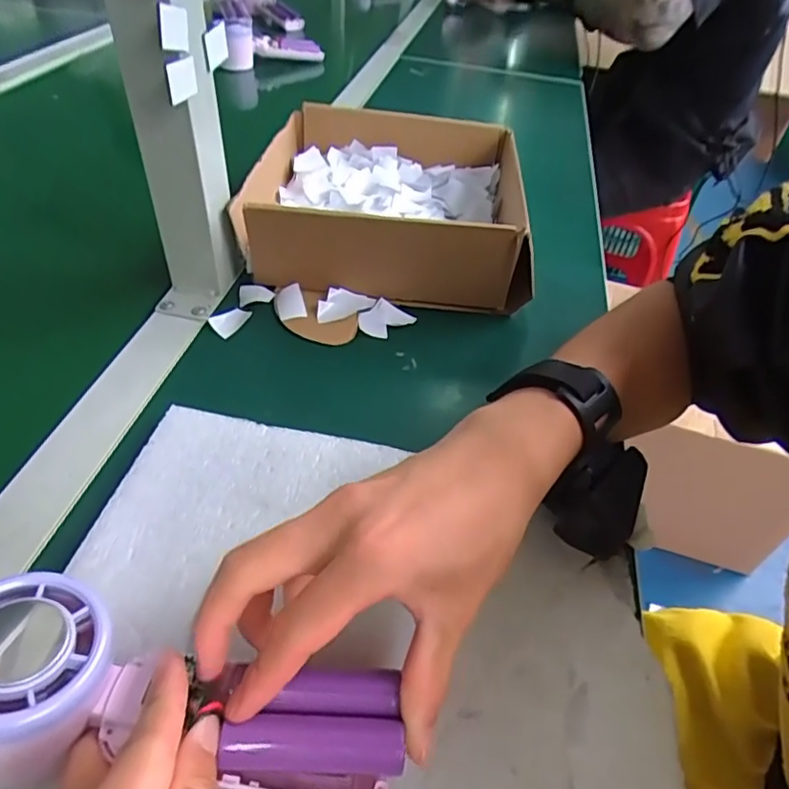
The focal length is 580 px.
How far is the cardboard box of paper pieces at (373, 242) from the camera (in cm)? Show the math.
Opposite edges: (229, 209), (532, 244)
Actual span ≈ 26.3 cm
Apparent span = sqrt((532 - 229)^2 + (244 - 209)^2) = 305 px
Depth = focal length * actual span / apparent span = 580 * 26.3 / 305 = 50.0 cm
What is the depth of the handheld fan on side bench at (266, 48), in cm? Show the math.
Opposite edges: (228, 44), (324, 55)
Actual span ≈ 14.0 cm
Apparent span = sqrt((324 - 228)^2 + (55 - 44)^2) = 97 px
Depth = focal length * actual span / apparent span = 580 * 14.0 / 97 = 83.7 cm
